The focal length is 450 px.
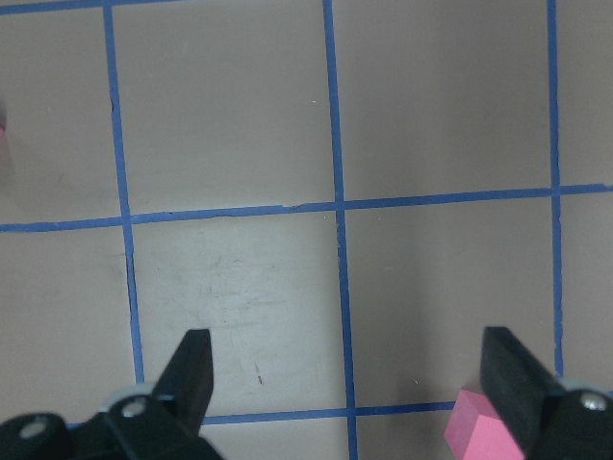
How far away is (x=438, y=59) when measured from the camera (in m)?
0.486

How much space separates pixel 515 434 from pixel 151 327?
0.461 meters

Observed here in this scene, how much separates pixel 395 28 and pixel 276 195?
0.222 metres

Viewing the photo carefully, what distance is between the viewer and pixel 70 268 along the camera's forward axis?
510 mm

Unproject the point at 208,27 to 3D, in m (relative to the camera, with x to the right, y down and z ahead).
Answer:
(-0.106, -0.220, 0.489)

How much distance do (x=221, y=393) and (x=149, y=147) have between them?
0.288m

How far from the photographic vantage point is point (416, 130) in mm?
492

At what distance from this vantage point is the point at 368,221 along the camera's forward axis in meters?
0.500

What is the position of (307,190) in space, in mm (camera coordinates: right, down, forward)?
(1, -44, 499)

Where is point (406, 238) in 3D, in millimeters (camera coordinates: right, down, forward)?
(112, 9, 500)

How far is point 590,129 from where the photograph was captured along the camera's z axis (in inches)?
19.20

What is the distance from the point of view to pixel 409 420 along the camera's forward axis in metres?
0.514

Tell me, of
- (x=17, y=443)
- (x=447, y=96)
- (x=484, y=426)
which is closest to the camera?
(x=17, y=443)

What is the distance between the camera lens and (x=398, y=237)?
19.70 inches

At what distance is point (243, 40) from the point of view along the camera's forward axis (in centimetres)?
48.9

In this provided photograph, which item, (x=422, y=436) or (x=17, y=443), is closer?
(x=17, y=443)

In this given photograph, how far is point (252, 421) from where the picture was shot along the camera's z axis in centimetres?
51.9

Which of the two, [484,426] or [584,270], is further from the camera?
[584,270]

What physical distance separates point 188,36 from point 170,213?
194 mm

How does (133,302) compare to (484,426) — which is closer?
(484,426)

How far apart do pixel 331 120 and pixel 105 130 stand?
0.249 metres

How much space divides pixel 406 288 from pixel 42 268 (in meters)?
0.410

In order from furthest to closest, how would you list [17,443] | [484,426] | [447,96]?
[447,96]
[484,426]
[17,443]
